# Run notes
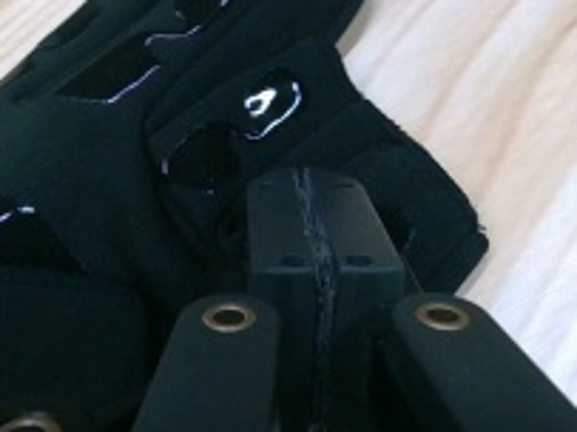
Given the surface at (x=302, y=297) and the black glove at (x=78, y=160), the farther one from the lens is the black glove at (x=78, y=160).
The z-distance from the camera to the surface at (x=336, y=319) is eight centimetres.
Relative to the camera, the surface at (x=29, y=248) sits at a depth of ten centimetres.
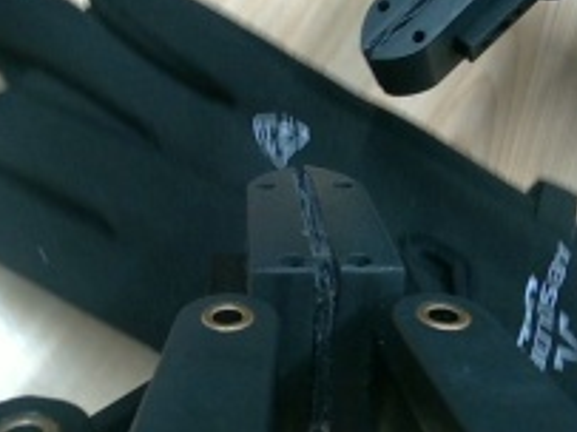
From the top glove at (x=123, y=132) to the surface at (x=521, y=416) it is fourteen centimetres.
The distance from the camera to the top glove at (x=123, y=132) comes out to seventeen centimetres.
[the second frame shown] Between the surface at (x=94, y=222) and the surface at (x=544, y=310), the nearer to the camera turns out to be the surface at (x=94, y=222).
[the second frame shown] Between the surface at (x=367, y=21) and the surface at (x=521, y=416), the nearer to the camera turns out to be the surface at (x=521, y=416).
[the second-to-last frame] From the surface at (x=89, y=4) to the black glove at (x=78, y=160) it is four centimetres.
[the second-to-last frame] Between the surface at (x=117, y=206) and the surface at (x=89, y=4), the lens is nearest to the surface at (x=117, y=206).
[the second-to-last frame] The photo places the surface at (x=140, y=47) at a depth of eleven centimetres.
